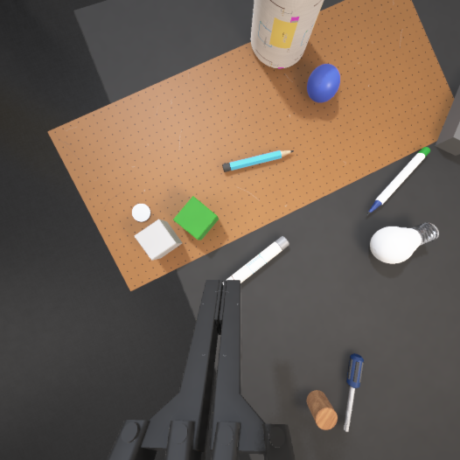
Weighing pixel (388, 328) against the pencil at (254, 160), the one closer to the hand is the pencil at (254, 160).
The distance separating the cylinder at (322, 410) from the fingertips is 263 mm.
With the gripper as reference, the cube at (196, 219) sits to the left.
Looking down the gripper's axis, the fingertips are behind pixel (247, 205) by 182 mm.
